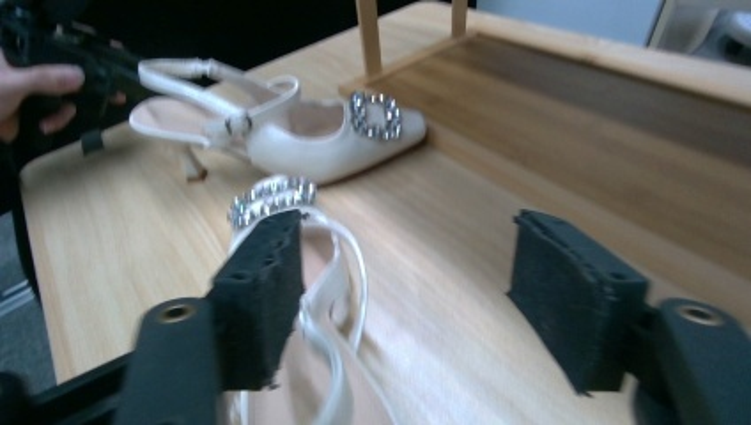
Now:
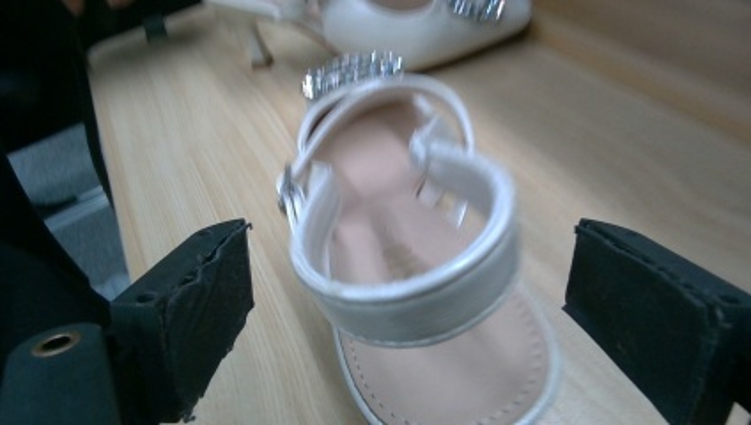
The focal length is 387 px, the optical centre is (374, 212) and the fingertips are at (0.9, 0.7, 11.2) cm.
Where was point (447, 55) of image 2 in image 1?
[358, 167]
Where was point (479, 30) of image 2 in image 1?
[383, 146]
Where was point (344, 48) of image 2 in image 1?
[268, 167]
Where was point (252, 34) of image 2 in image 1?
[185, 153]
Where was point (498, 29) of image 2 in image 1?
[400, 143]
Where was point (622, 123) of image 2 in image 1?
[502, 221]
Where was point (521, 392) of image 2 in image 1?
out of view
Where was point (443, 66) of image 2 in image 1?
[357, 175]
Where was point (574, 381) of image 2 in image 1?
out of view
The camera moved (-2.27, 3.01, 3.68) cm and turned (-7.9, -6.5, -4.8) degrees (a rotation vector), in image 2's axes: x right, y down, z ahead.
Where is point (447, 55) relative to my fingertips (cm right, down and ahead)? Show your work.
In image 1: (358, 167)
Lens distortion: small
Without the rotation = (358, 167) rotated by (7.9, 6.5, 4.8) degrees = (408, 112)
Disparity in y = 112 − 55 = 57 px
Pixels from centre = 112 − 212 = -100 px
Depth = (focal length × move down − pixels from centre × move ahead) ÷ disparity = (387 × 3.01 − (-100) × 3.68) ÷ 57 = (1164.87 − (-368)) ÷ 57 = 1532.87 ÷ 57 = 26.9 cm
Right of the camera = (x − centre x) × depth ÷ focal length = (447 − 374) × 26.9 ÷ 387 = 5.1 cm
Down from the camera = (y − centre y) × depth ÷ focal length = (55 − 212) × 26.9 ÷ 387 = -10.9 cm
From the fingertips = (right, down, depth) − fingertips = (5.1, -10.9, 26.9) − (0.9, 0.7, 11.2) = (4.2, -11.6, 15.7) cm
Would the fingertips close on that exact spot? no
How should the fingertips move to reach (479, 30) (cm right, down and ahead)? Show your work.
In image 1: (383, 146)
Lens distortion: small
Without the rotation = (383, 146) rotated by (7.9, 6.5, 4.8) degrees = (436, 91)
Disparity in y = 91 − 30 = 61 px
Pixels from centre = 91 − 212 = -121 px
Depth = (focal length × move down − pixels from centre × move ahead) ÷ disparity = (387 × 3.01 − (-121) × 3.68) ÷ 61 = (1164.87 − (-445.28)) ÷ 61 = 1610.15 ÷ 61 = 26.4 cm
Right of the camera = (x − centre x) × depth ÷ focal length = (479 − 374) × 26.4 ÷ 387 = 7.2 cm
Down from the camera = (y − centre y) × depth ÷ focal length = (30 − 212) × 26.4 ÷ 387 = -12.4 cm
From the fingertips = (right, down, depth) − fingertips = (7.2, -12.4, 26.4) − (0.9, 0.7, 11.2) = (6.3, -13.1, 15.2) cm
Would the fingertips close on that exact spot? no
